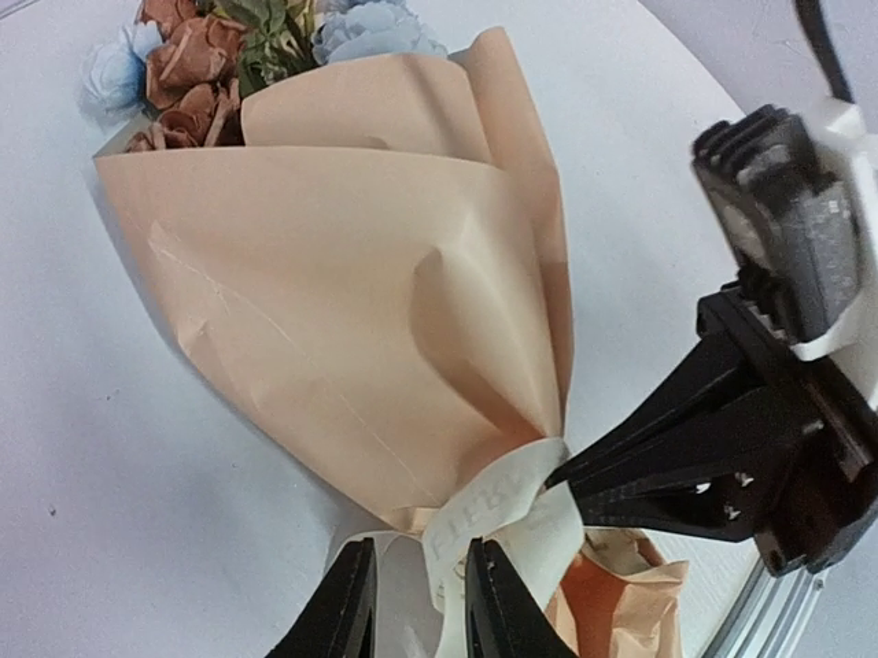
**If the flowers at [206, 55] were moved halfway toward the cream ribbon at [501, 514], would it then be left of the cream ribbon at [501, 514] in the camera's view?**
yes

**If a robot misplaced the flowers at [206, 55] onto the cream ribbon at [501, 514]'s location, which direction in the image fixes it, left or right?**
left

